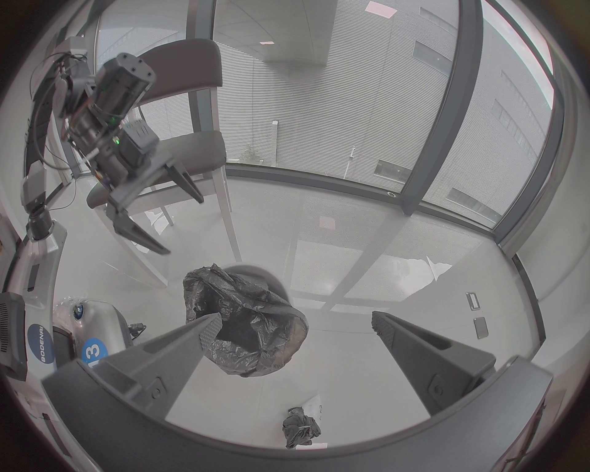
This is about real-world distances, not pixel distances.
Determine the distance from the spot at (258,327) to the spot at (306,136).
=> about 105.5cm
Which has more distance from the camera: the spot at (258,327) or the spot at (201,179)?
=> the spot at (201,179)
Say which is nearer to the lens: the spot at (361,115) or the spot at (191,297).
=> the spot at (191,297)
depth from camera for the spot at (181,212)
=> about 80.5cm
What depth would a depth sensor at the camera report for the spot at (224,100)?
=> about 78.3cm
depth of the spot at (306,136)
=> about 92.7cm
